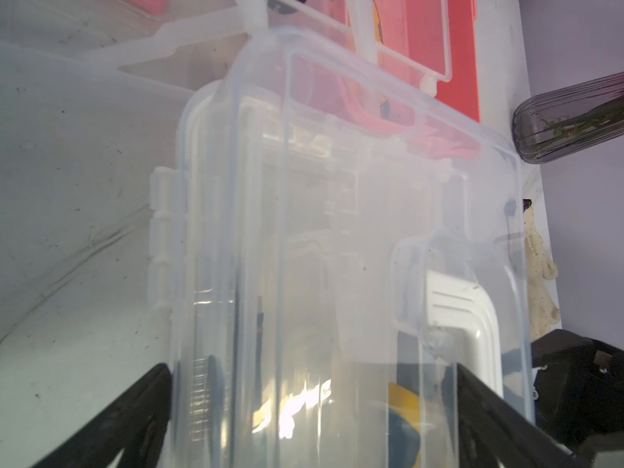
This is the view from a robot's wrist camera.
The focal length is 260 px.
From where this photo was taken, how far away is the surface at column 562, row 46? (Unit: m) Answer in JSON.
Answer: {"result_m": 0.49}
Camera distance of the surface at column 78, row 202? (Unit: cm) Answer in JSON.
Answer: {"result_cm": 13}
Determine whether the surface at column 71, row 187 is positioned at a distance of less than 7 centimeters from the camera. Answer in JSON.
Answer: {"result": false}
